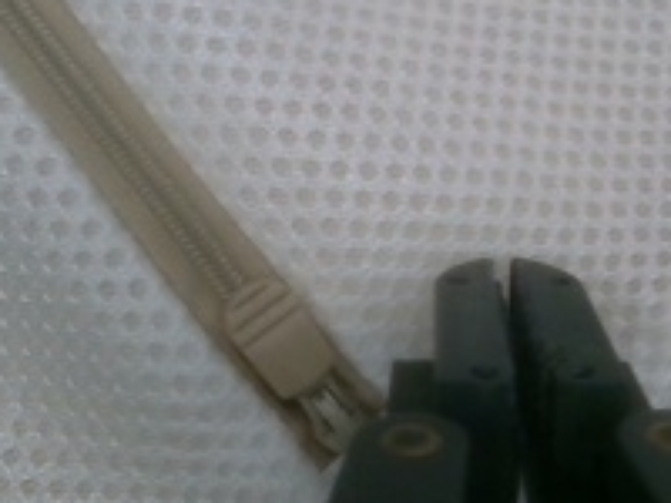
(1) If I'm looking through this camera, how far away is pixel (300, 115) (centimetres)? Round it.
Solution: 10
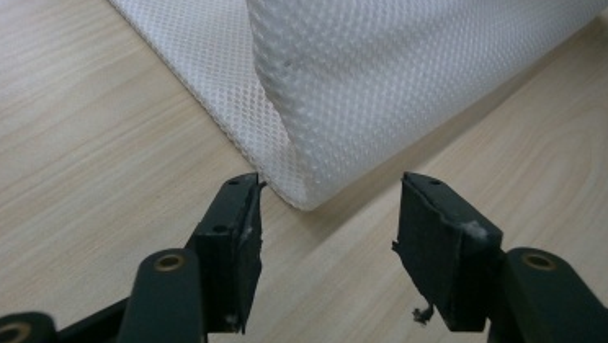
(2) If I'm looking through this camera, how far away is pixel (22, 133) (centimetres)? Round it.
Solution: 17
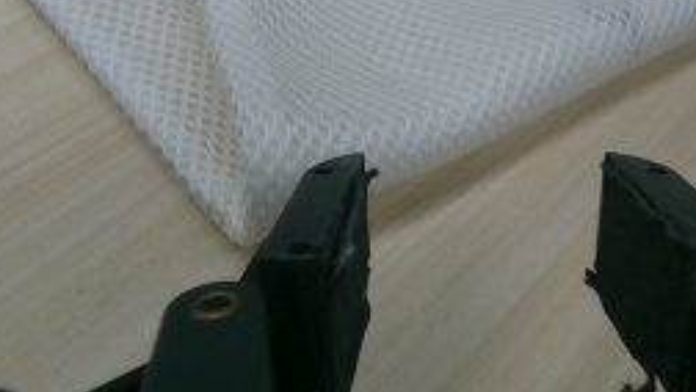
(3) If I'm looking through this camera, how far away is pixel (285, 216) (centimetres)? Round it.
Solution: 8
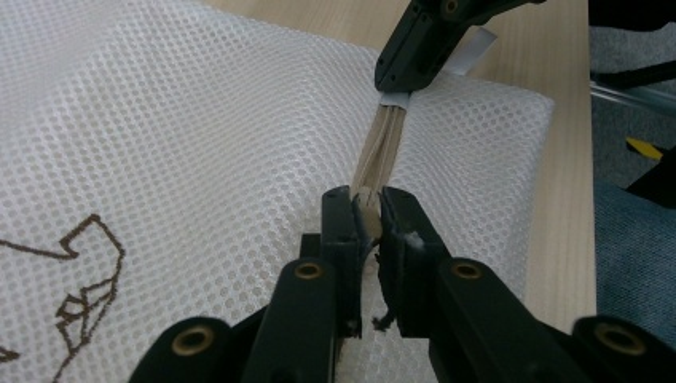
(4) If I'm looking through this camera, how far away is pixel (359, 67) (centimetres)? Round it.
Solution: 18
